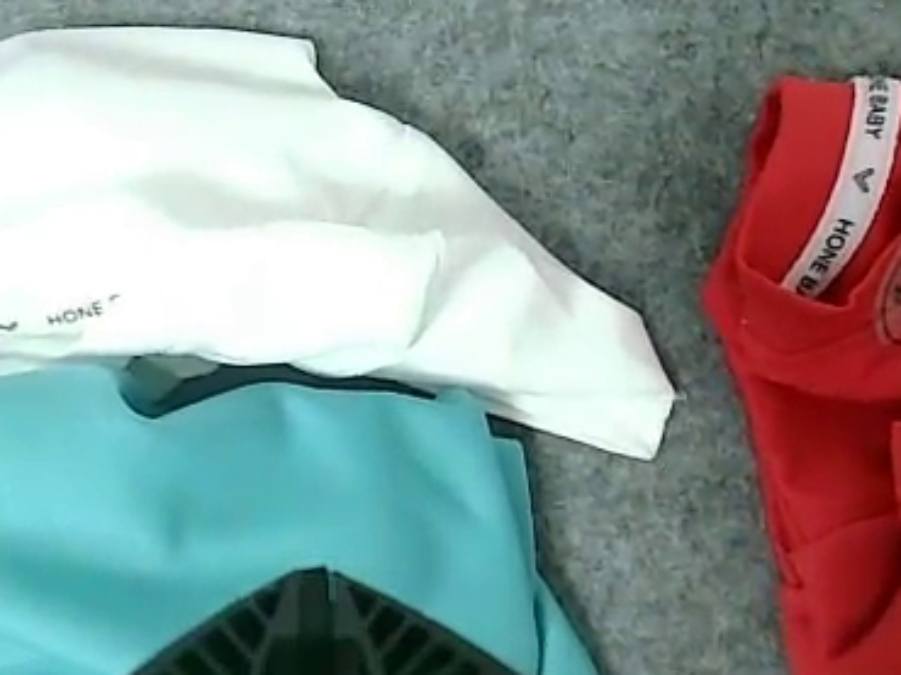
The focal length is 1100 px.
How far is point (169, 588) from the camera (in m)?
0.220
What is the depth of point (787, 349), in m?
0.247
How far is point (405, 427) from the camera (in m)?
0.245
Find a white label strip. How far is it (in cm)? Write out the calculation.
Location: (860, 188)
Endpoints: (812, 296), (889, 78)
Apparent size = sqrt((889 - 812)^2 + (296 - 78)^2) = 231 px
Real size ≈ 5.0 cm
Distance = focal length * real size / apparent size = 1100 * 5.0 / 231 = 23.8 cm
